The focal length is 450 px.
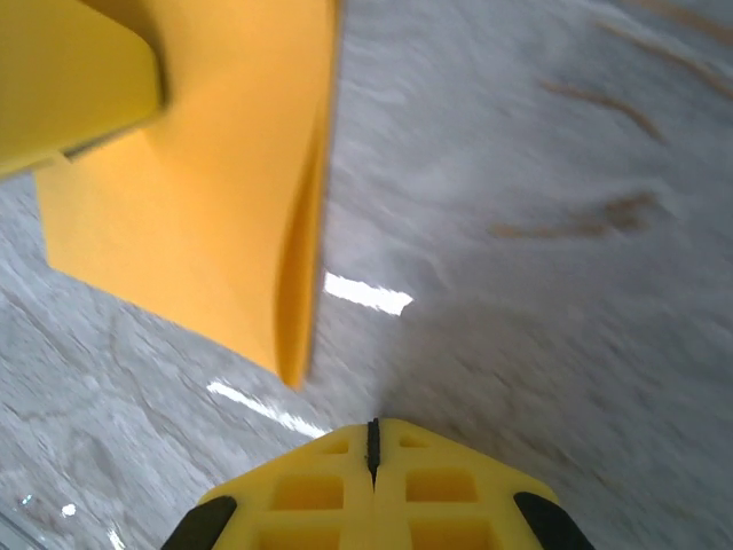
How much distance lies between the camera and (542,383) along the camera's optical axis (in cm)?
7.6

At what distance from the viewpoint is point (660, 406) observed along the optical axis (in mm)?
69

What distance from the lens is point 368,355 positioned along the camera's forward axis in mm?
91

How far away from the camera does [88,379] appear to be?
14.6 cm

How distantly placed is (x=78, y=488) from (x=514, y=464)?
17.7cm

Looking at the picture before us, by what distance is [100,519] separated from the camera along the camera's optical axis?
17.6 cm

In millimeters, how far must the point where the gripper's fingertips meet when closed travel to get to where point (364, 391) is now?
11

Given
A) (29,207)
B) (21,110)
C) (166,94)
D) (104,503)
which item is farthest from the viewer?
(104,503)

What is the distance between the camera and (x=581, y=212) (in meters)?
0.066

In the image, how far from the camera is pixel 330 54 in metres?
0.075

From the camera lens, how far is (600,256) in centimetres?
6.6

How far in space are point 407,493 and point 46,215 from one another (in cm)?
12.6

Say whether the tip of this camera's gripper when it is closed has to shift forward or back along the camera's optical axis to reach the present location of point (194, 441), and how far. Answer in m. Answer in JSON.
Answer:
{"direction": "forward", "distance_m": 0.036}

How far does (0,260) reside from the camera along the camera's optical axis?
149 millimetres

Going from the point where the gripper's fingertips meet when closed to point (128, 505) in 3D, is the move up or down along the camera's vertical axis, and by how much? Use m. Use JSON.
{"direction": "down", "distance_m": 0.048}

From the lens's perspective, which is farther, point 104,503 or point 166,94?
point 104,503

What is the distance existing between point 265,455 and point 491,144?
0.094m

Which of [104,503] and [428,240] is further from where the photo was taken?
[104,503]

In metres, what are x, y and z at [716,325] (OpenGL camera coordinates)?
(0.049, -0.007, -0.062)

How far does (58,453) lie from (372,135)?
183 mm

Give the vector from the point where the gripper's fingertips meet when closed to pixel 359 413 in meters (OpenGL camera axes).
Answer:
(-0.003, 0.006, -0.004)

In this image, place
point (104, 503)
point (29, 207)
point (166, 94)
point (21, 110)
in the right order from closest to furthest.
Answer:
1. point (21, 110)
2. point (166, 94)
3. point (29, 207)
4. point (104, 503)

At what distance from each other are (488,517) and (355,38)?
0.243 ft

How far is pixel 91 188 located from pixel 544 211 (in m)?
0.110

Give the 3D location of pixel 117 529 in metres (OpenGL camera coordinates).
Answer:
(-0.097, -0.098, -0.171)

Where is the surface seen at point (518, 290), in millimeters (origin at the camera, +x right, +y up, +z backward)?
(25, -2, -73)
